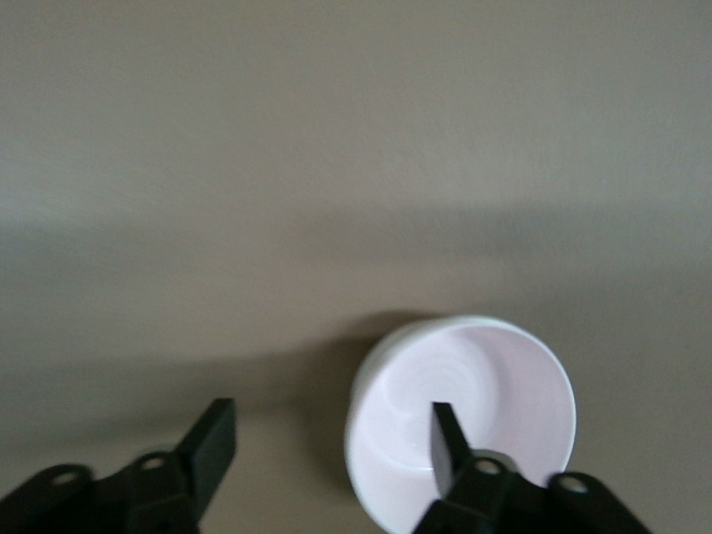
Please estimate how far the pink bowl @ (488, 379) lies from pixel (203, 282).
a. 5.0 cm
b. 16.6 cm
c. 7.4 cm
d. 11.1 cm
b
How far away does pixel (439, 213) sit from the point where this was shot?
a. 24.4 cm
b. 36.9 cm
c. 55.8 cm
a
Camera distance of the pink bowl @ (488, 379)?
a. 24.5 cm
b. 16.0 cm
a
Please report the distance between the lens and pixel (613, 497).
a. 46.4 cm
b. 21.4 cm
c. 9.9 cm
c
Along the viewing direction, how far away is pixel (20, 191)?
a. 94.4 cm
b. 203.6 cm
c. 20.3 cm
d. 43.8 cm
c
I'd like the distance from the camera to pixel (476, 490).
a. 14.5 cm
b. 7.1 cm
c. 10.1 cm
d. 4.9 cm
c
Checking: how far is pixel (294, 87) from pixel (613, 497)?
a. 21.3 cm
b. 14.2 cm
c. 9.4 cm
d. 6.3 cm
a
